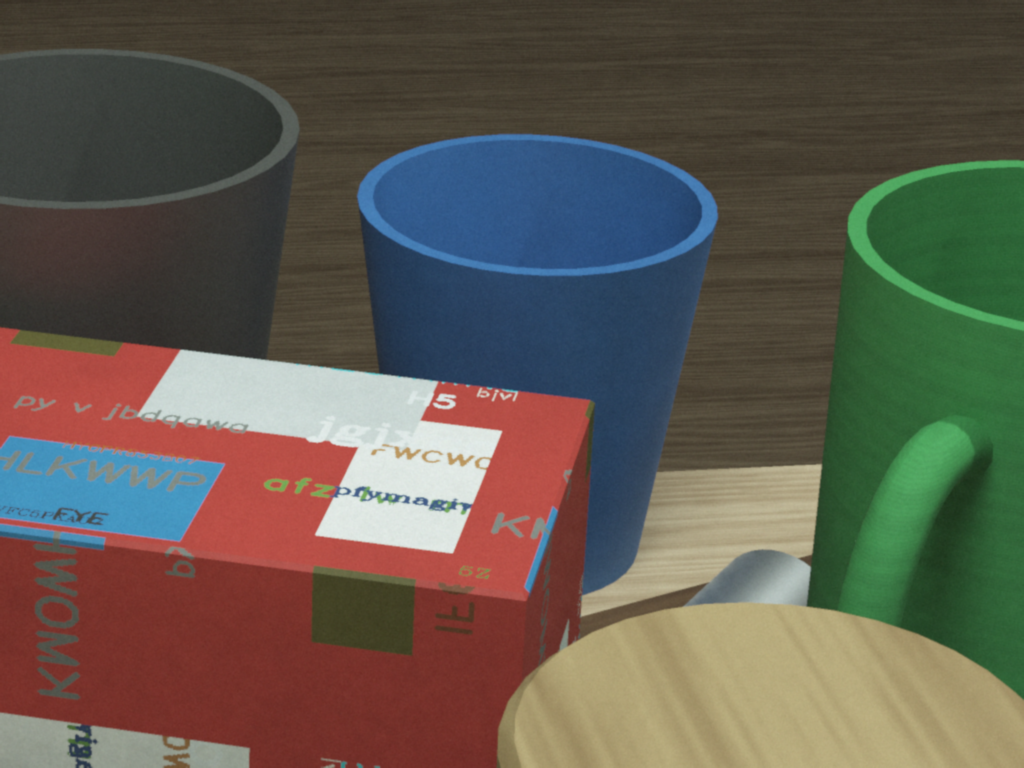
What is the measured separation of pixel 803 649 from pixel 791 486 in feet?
0.819

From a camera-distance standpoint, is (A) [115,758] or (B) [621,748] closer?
(B) [621,748]

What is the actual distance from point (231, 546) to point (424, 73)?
8.623 ft

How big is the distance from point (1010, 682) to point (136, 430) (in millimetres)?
146

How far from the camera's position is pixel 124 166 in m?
0.568

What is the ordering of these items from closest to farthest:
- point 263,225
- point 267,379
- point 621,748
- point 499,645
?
point 621,748
point 499,645
point 267,379
point 263,225

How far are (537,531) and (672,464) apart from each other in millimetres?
1840

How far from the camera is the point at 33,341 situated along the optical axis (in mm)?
492

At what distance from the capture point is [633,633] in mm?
381

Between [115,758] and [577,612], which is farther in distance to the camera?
[577,612]

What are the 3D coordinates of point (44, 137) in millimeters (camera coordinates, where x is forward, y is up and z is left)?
(564, 48, 91)

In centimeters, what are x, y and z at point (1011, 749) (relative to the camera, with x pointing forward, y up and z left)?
(36.1, -4.6, -6.2)

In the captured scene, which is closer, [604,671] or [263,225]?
[604,671]

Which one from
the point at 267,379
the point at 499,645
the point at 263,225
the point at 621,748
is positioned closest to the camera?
the point at 621,748

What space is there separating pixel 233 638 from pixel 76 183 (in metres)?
0.160

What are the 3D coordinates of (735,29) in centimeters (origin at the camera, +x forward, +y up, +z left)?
(320.9, 39.4, -24.8)

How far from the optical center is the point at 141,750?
17.66 inches

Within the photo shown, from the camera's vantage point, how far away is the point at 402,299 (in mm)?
552

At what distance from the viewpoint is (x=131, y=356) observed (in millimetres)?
489

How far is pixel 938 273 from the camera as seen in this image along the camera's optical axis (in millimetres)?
500

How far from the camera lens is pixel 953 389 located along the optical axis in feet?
1.462

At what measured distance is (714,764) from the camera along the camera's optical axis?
0.354m

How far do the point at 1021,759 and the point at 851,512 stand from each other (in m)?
0.116
